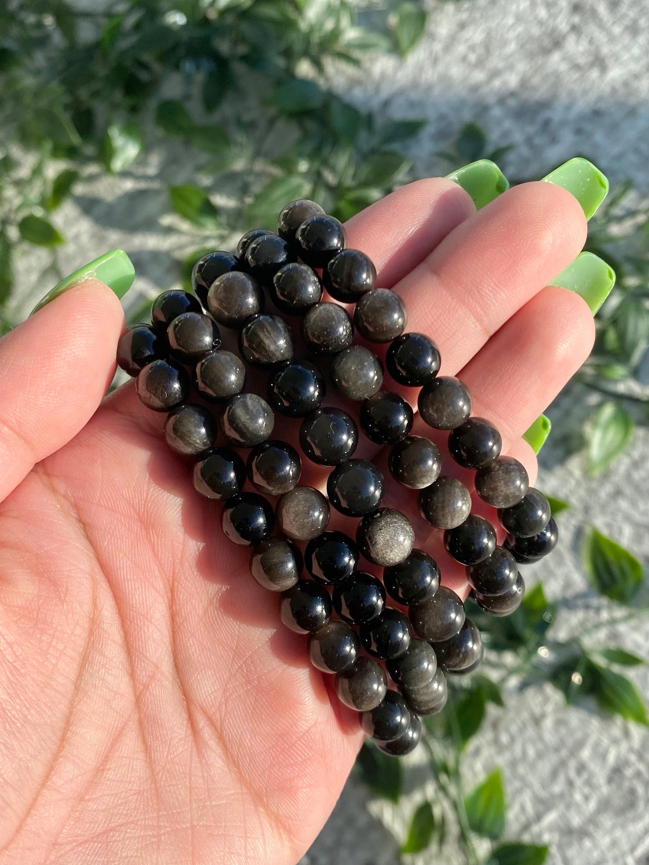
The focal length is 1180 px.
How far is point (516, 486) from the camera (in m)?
0.207
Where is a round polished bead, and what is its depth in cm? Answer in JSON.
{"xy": [438, 616], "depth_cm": 20.5}
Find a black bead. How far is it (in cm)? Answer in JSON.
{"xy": [329, 436], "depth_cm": 19.9}
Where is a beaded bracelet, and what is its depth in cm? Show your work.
Location: (334, 442)
Opposite edges: (222, 252), (447, 693)
Span in the image = √((447 − 222)² + (693 − 252)²) = 495 px
True span ≈ 8.5 cm
Depth = focal length × true span ÷ span in the image = 1180 × 8.5 ÷ 495 = 20.3 cm
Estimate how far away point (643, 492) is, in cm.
27.3
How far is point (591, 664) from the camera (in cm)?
25.7
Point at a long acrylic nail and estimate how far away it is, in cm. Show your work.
Location: (99, 271)
Opposite edges: (31, 310), (132, 264)
Span in the image = √((132 − 31)² + (310 − 264)²) = 111 px
True span ≈ 2.0 cm
Depth = focal length × true span ÷ span in the image = 1180 × 2.0 ÷ 111 = 21.3 cm
